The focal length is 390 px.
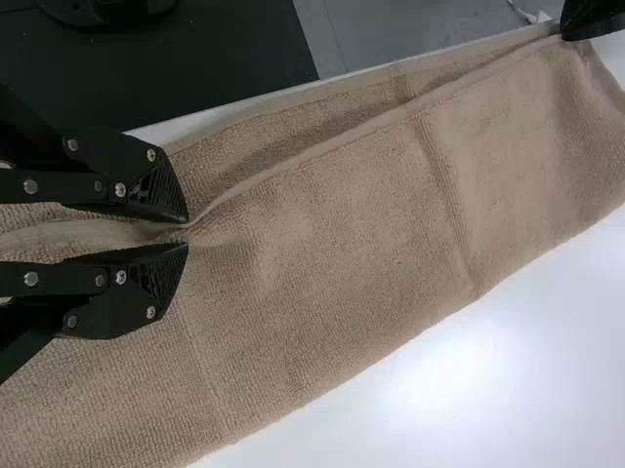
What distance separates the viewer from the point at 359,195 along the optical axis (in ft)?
0.799

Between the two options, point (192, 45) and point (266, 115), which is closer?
point (266, 115)

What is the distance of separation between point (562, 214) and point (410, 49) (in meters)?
1.073

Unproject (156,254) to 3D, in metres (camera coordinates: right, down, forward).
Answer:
(-0.065, 0.010, 0.156)

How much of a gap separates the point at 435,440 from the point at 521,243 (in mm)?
165

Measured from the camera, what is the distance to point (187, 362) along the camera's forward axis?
8.24 inches

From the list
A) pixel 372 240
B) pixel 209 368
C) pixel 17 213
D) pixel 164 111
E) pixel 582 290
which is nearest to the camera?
pixel 17 213

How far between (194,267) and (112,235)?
0.044m

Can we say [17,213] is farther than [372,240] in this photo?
No

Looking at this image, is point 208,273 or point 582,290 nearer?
point 208,273

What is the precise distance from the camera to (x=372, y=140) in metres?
0.248

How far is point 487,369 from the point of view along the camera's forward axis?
30.8cm

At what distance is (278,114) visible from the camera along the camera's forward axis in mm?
228

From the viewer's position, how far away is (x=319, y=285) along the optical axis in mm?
237

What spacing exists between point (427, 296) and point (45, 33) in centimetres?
66.1

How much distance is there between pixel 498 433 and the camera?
31.4 cm

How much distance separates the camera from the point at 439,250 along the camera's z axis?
0.264m

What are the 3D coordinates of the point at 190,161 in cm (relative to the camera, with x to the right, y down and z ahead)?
(-6.9, -3.9, 21.0)

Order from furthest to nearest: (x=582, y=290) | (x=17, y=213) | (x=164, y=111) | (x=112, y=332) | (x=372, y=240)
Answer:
(x=164, y=111)
(x=582, y=290)
(x=372, y=240)
(x=17, y=213)
(x=112, y=332)

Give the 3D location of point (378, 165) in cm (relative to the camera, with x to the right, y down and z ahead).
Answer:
(4.0, -4.3, 24.8)

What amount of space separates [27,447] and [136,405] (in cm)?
4.9

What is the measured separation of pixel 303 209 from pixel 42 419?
0.557ft

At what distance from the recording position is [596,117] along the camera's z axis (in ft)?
1.052
